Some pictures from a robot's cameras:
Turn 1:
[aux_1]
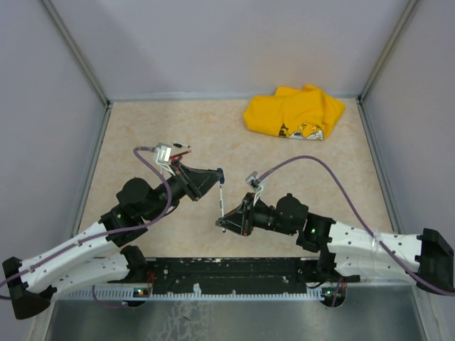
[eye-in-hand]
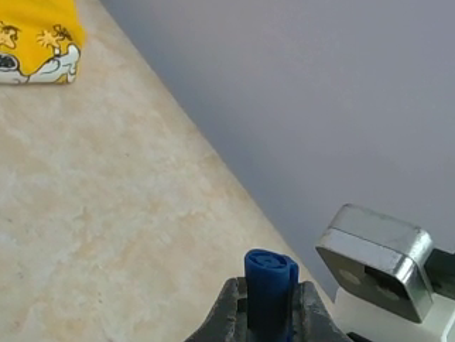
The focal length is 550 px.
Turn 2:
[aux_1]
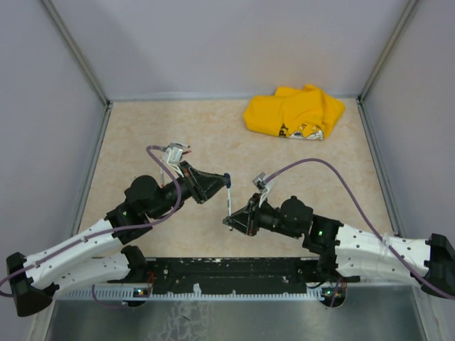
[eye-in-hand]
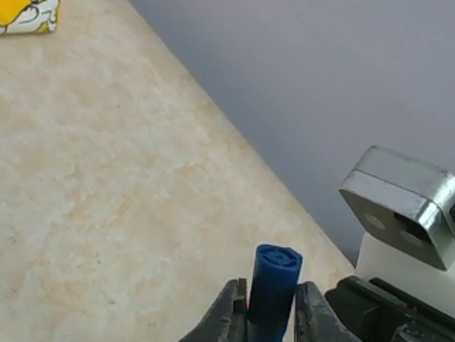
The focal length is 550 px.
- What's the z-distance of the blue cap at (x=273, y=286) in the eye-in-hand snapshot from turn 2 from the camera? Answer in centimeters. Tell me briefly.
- Around 13.9 cm.
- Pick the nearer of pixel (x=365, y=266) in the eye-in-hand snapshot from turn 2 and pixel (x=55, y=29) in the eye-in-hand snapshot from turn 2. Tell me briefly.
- Pixel (x=365, y=266) in the eye-in-hand snapshot from turn 2 is in front.
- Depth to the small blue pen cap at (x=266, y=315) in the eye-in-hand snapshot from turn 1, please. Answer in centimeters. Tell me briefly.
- Roughly 14.1 cm from the viewpoint.
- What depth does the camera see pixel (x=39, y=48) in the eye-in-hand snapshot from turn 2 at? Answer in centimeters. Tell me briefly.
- Maybe 63.6 cm.
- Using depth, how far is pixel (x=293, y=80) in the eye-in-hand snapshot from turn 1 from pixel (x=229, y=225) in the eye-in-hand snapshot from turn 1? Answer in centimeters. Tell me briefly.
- I get 23.2 cm.
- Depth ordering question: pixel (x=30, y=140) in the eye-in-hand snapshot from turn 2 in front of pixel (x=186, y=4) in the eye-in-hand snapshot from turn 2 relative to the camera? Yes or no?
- yes
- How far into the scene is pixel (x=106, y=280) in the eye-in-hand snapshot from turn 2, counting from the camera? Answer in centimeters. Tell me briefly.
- Estimated at 49.8 cm.
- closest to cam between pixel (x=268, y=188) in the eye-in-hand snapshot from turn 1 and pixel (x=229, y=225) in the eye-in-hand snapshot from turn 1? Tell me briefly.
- Pixel (x=229, y=225) in the eye-in-hand snapshot from turn 1, by the look of it.
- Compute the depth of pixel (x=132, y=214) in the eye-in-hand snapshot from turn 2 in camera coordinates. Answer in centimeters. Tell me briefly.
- I'd say 56.8 cm.
